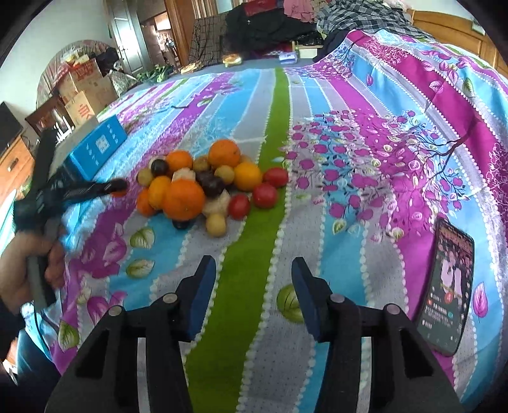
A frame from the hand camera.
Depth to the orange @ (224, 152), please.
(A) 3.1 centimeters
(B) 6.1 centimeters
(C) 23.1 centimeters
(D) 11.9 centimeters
(C) 23.1 centimeters
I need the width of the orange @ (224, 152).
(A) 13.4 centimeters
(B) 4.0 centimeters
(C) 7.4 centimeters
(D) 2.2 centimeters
(B) 4.0 centimeters
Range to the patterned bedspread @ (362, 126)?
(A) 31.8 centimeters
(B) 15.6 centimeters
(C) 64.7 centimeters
(A) 31.8 centimeters
